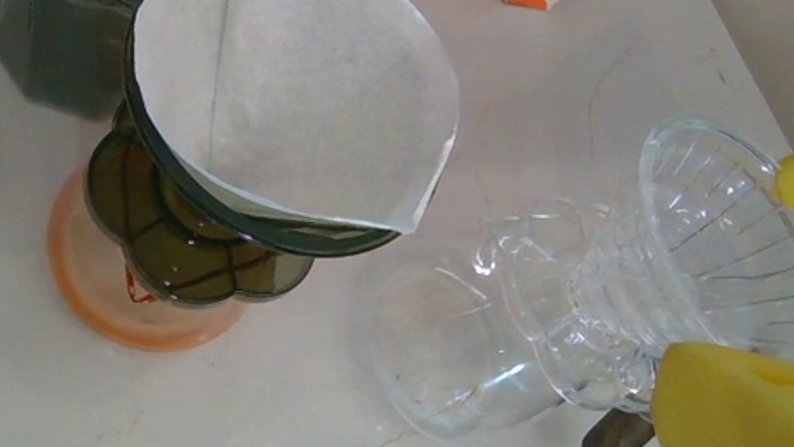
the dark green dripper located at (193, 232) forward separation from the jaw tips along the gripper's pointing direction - 13.3 cm.
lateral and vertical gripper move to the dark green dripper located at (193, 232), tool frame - 4.3 cm to the left and 6.7 cm down.
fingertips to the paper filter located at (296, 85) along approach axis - 15.1 cm.
